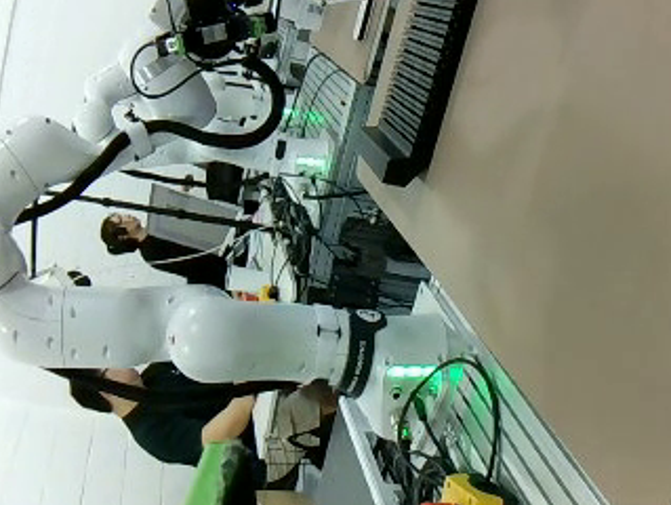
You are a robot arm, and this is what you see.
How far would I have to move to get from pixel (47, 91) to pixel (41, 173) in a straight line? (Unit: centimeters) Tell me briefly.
The distance separating pixel (47, 91) and pixel (41, 173) is roughly 408.9 cm.

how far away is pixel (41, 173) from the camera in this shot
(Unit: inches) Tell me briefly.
From where the picture was taken, pixel (41, 173) is about 40.1 in away.

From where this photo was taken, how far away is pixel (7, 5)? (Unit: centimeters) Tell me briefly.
In camera coordinates, pixel (7, 5) has a depth of 441.3 cm.

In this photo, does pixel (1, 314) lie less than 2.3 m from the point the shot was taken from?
Yep.

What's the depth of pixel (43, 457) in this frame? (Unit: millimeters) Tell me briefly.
From the viewpoint of this photo, pixel (43, 457) is 3585 mm away.

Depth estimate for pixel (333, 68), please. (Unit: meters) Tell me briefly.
The z-distance from the camera to pixel (333, 68) is 2.460 m.

